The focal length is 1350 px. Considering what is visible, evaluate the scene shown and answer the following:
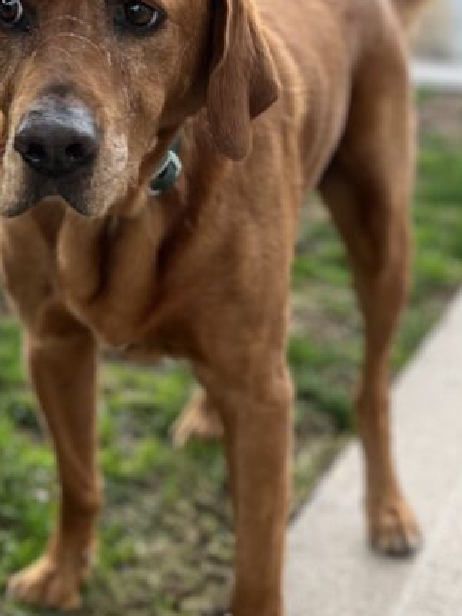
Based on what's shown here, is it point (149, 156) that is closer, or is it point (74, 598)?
point (149, 156)

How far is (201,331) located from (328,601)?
989 millimetres

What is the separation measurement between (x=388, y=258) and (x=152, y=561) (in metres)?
0.97

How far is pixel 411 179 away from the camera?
3.56 m

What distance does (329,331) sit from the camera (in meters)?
4.90

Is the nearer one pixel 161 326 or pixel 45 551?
pixel 161 326

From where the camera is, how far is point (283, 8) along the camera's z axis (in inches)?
121

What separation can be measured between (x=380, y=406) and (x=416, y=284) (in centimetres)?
193

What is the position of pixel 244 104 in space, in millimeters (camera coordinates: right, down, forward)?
(25, -358, 2358)

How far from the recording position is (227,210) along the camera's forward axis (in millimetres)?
2579

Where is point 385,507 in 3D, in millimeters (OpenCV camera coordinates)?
(393, 506, 3523)

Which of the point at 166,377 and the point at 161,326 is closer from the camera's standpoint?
the point at 161,326

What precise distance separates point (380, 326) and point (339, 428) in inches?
31.8

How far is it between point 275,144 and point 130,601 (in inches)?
48.4

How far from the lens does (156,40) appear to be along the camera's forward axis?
7.36 ft

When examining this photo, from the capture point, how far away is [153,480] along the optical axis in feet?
12.5

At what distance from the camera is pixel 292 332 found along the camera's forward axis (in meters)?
4.79

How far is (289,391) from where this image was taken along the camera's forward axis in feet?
8.98

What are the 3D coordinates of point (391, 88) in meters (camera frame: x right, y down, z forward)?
(0.41, -0.56, 3.43)

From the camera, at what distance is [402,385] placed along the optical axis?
445 cm

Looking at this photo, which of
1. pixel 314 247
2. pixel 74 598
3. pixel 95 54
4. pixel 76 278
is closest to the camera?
pixel 95 54

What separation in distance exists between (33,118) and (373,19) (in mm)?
1600

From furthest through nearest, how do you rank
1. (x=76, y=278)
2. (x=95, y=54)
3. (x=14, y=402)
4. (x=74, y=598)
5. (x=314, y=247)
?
(x=314, y=247)
(x=14, y=402)
(x=74, y=598)
(x=76, y=278)
(x=95, y=54)
